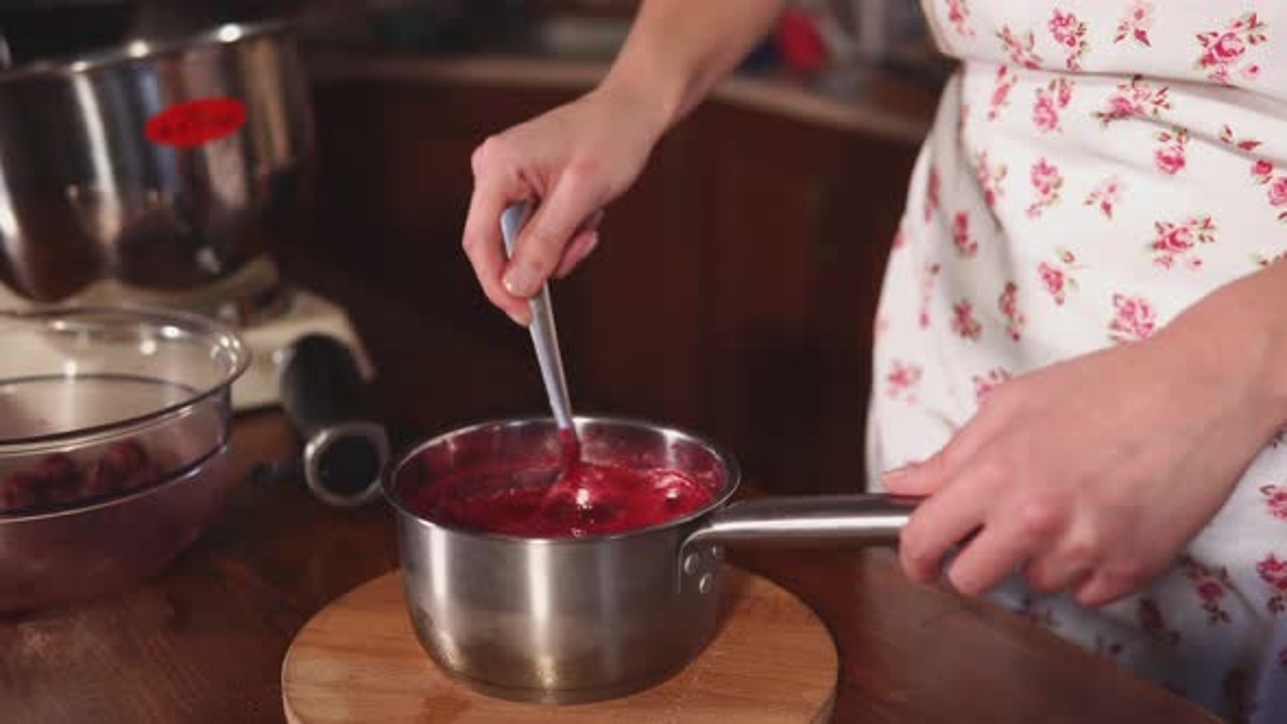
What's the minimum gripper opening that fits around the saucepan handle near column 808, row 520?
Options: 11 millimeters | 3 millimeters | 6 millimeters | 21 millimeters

21 millimeters

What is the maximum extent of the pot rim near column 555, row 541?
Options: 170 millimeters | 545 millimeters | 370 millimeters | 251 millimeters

170 millimeters

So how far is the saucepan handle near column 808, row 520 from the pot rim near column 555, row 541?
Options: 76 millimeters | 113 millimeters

113 millimeters

